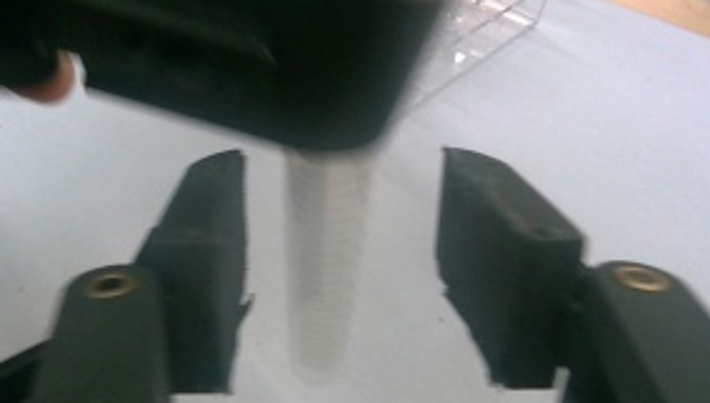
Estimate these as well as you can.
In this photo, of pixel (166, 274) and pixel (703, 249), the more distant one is pixel (703, 249).
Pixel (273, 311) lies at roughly 0.204 m from the camera.
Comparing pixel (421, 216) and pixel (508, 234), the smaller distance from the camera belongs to pixel (508, 234).
